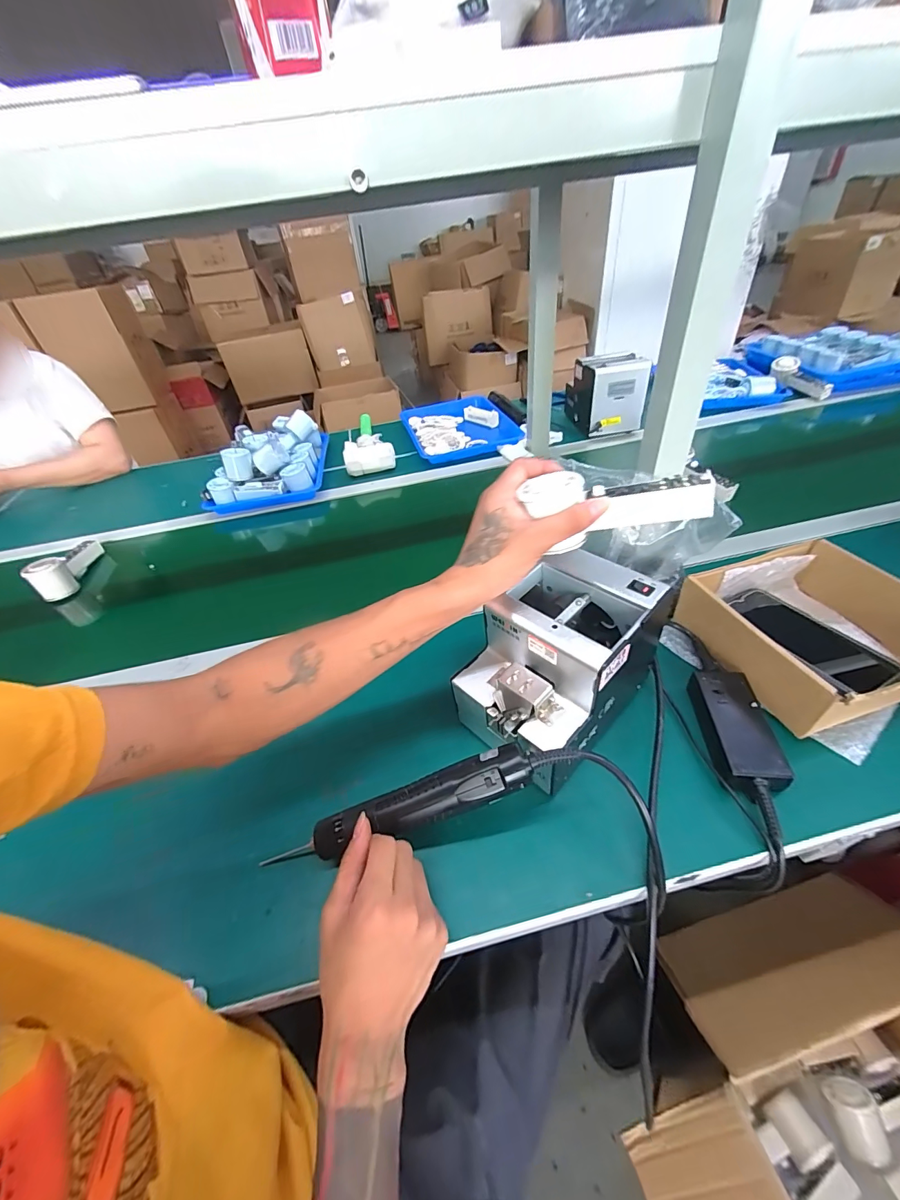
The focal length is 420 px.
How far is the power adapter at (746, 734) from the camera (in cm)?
40.5
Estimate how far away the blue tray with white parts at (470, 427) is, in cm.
109.1
